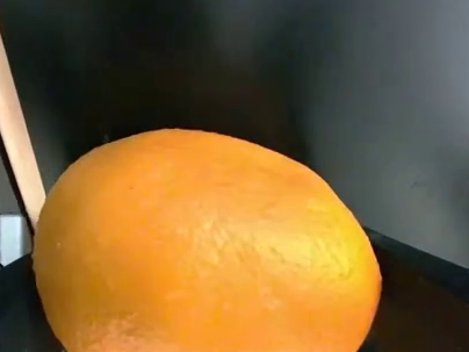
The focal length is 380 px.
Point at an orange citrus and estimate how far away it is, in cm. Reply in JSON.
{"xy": [206, 267], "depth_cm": 6.7}
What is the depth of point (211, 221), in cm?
6.9
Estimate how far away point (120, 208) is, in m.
0.069
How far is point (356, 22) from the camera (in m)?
0.097
